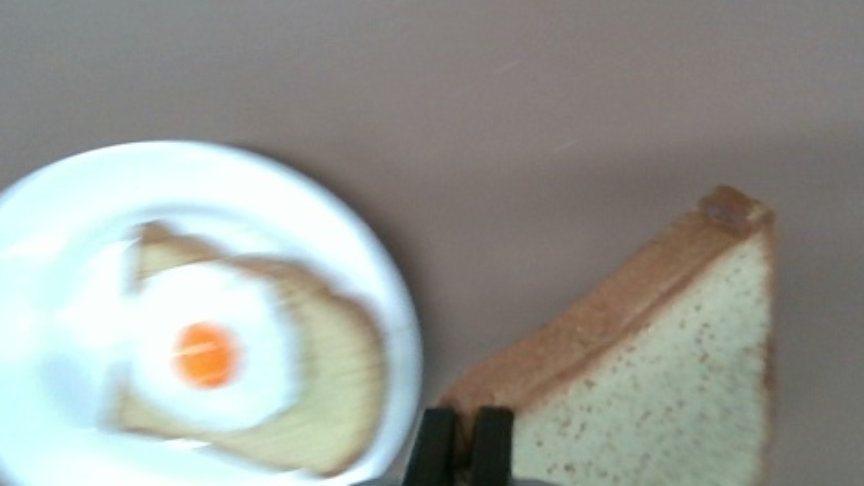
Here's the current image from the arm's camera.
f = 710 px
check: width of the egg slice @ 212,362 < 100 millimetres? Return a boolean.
True
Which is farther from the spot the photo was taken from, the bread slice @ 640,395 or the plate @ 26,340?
The plate
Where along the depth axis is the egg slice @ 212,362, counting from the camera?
341 millimetres
